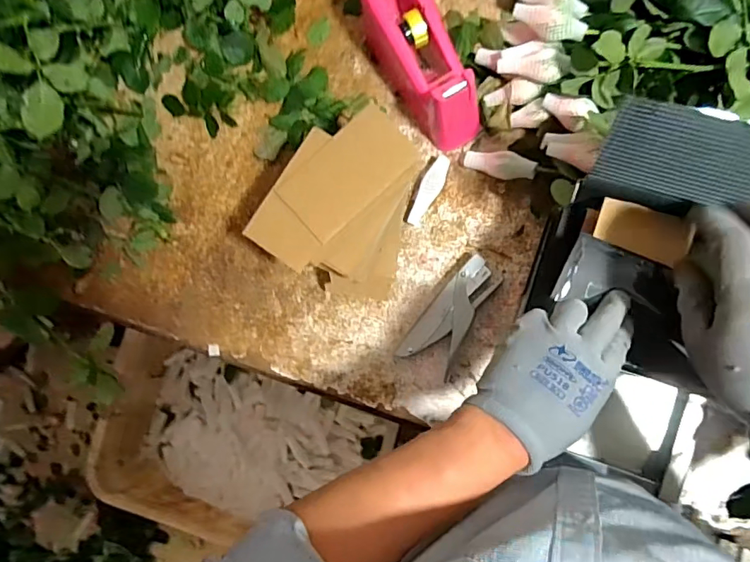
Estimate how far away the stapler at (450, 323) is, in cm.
57.9
